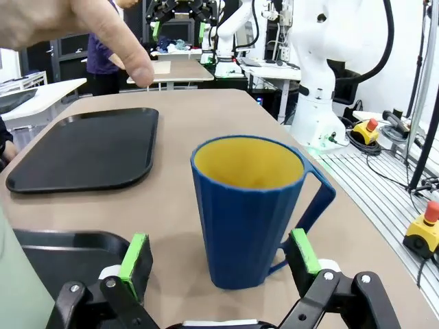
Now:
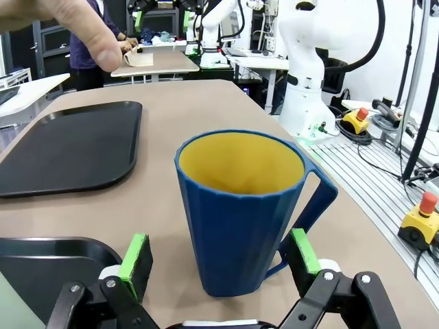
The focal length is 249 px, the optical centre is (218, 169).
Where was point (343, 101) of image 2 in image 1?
[355, 112]
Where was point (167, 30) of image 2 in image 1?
[182, 38]
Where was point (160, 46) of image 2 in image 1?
[176, 54]
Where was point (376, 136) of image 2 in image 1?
[386, 147]
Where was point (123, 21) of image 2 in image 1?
[138, 28]
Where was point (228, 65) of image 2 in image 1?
[243, 75]
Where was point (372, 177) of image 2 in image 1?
[379, 186]
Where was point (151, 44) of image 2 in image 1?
[167, 51]
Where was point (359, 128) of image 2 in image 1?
[369, 139]
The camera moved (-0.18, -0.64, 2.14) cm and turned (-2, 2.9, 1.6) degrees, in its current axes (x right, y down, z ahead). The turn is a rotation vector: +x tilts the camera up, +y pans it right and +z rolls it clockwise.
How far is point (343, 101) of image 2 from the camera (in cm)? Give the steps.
In image 1: (355, 112)
Lens distortion: too large to triangulate
Depth by eye ≈ 102.8 cm
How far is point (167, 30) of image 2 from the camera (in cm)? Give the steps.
In image 1: (182, 38)
Lens distortion: too large to triangulate
Depth by eye ≈ 410.0 cm
